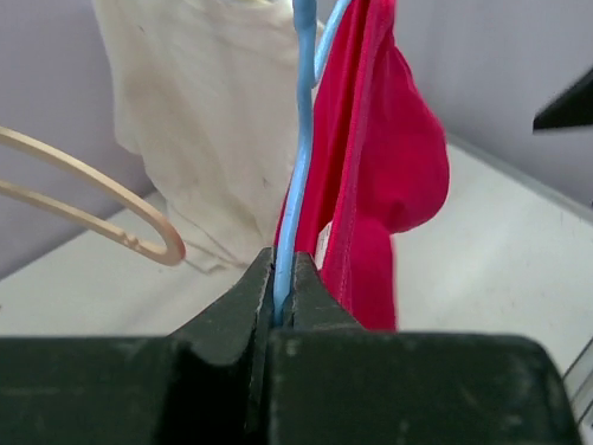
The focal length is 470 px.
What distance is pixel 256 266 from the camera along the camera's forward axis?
125 mm

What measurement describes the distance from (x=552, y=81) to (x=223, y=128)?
56.4 centimetres

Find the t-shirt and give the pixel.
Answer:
(385, 155)

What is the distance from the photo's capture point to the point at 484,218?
0.805 metres

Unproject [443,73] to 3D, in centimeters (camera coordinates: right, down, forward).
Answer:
(30.1, -30.4, 93.4)

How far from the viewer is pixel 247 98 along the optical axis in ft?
1.948

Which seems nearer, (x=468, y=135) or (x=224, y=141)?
(x=224, y=141)

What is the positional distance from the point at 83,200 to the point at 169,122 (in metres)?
0.233

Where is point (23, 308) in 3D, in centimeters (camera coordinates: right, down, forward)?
(-43.4, 13.6, 74.5)

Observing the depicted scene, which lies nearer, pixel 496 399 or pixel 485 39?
pixel 496 399

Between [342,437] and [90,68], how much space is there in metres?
0.779

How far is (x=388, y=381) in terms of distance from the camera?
0.108 feet

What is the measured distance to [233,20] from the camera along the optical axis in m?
0.514

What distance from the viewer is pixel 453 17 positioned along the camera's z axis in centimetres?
84.6

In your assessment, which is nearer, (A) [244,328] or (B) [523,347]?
(B) [523,347]

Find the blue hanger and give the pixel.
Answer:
[304,96]

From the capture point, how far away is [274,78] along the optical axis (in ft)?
1.805

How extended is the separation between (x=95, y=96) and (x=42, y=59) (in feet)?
0.318

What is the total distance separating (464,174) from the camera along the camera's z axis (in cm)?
87.7
